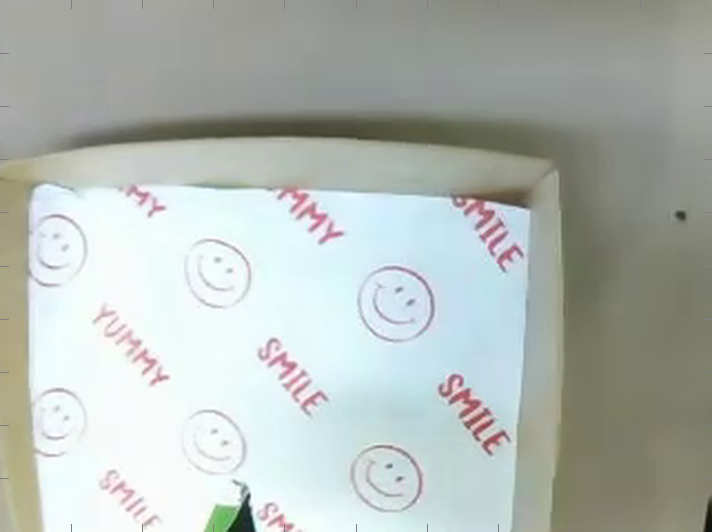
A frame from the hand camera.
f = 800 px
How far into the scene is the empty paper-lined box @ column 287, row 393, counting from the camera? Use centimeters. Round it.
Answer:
Around 19 centimetres
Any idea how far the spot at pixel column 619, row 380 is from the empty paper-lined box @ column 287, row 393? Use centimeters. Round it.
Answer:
Around 8 centimetres
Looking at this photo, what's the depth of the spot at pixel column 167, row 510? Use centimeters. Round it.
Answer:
Around 21 centimetres
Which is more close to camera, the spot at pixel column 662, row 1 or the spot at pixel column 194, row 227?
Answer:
The spot at pixel column 662, row 1
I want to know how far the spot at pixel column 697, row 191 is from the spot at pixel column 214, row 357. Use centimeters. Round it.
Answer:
Around 12 centimetres
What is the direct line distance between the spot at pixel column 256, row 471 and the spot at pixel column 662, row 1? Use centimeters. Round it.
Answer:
Around 15 centimetres
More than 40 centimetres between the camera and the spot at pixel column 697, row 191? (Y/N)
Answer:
N
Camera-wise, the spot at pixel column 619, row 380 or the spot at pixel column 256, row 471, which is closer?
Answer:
The spot at pixel column 619, row 380
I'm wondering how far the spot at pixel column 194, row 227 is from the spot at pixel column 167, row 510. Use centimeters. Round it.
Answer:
Around 8 centimetres
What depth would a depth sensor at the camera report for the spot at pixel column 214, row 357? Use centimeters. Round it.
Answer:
Around 20 centimetres
